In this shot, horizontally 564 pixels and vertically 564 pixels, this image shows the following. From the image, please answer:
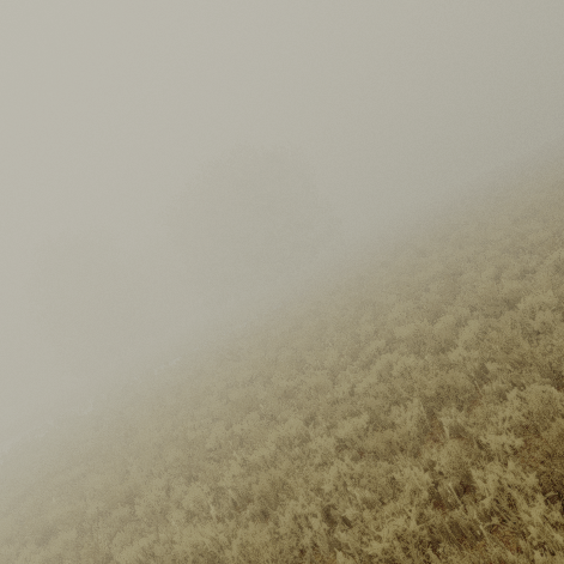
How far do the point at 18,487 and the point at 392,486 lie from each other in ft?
49.9

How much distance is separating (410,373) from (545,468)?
159 inches

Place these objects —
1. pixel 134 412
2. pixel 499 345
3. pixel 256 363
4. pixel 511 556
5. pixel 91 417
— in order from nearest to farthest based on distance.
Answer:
pixel 511 556
pixel 499 345
pixel 256 363
pixel 134 412
pixel 91 417

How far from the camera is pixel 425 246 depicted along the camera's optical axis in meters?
20.4

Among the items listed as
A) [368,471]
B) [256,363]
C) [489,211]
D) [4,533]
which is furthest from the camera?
[489,211]

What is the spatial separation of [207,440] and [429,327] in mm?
5719

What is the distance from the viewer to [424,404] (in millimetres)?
6685

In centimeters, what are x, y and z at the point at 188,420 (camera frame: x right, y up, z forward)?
(-291, -424, 1213)

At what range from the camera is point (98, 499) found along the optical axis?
31.7 feet

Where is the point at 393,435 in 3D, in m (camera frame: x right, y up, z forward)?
(1.58, -2.17, 5.72)

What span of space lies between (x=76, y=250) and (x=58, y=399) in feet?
63.3

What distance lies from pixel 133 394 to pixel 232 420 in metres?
12.1

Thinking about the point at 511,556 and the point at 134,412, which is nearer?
the point at 511,556

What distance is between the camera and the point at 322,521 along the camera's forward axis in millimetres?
5583

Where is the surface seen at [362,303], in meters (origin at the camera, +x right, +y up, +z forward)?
(3.05, -0.78, 14.90)

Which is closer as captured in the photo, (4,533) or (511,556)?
(511,556)

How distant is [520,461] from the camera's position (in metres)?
4.76

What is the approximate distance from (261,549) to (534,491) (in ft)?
10.2

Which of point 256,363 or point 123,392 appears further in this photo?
point 123,392
